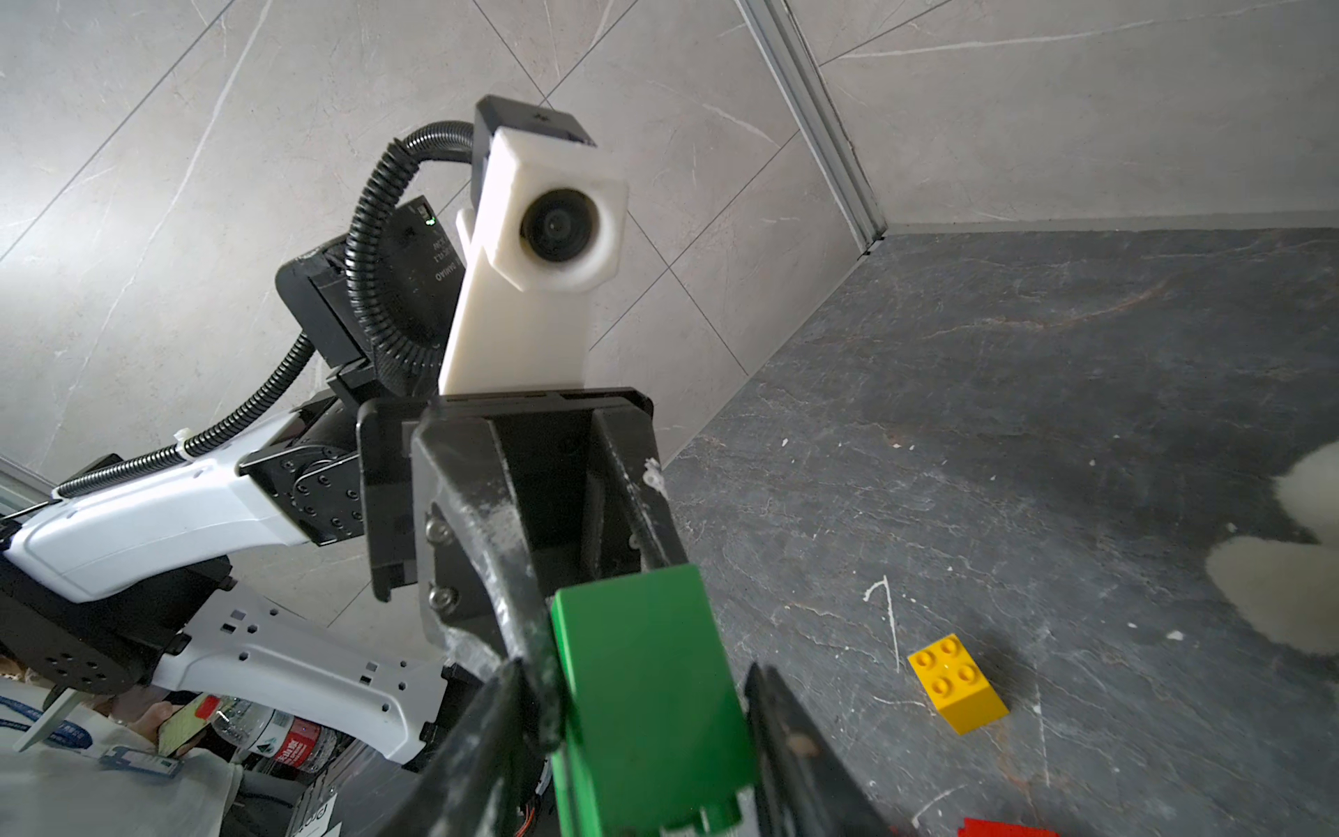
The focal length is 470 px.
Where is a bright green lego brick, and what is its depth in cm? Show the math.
Position in the image: (653, 762)
Edge pixels: (568, 706), (737, 696)
Size in pixels = √((737 - 568)² + (706 - 696)²) = 169 px
Real size ≈ 3.1 cm
Depth = focal length · real size / size in pixels = 470 · 3.1 / 169 = 8.6 cm
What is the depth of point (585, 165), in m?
0.116
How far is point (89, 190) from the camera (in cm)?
48.0
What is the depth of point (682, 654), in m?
0.090
